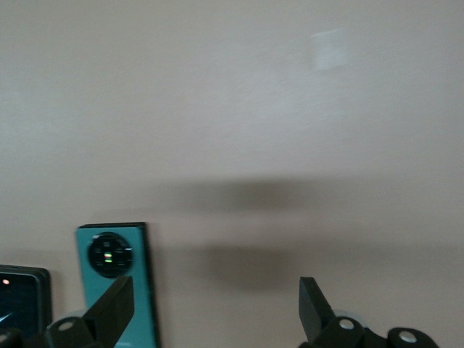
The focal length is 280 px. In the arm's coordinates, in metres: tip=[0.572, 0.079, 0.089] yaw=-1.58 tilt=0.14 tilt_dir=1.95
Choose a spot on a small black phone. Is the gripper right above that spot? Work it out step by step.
Small black phone: at (25, 286)
Spot straight below the gripper: (237, 228)
Error right in the picture ≈ -0.218 m
Error up in the picture ≈ -0.062 m
Picture right, in the arm's axes = (cos(yaw), sin(yaw)) = (cos(-1.58), sin(-1.58)) = (-0.009, -1.000)
Picture up, in the arm's axes = (-sin(yaw), cos(yaw)) = (1.000, -0.009)
Move = error right × picture right + error up × picture up = -0.218 × (-0.009, -1.000) + (-0.062) × (1.000, -0.009) = (-0.060, 0.219) m
New position = tip + move = (0.572, 0.079) + (-0.060, 0.219) = (0.512, 0.298) m
Length of the move = √((-0.060)² + 0.219²) = 0.227 m
Lined up (within 0.02 m)? 0.227 ≥ 0.02, so no
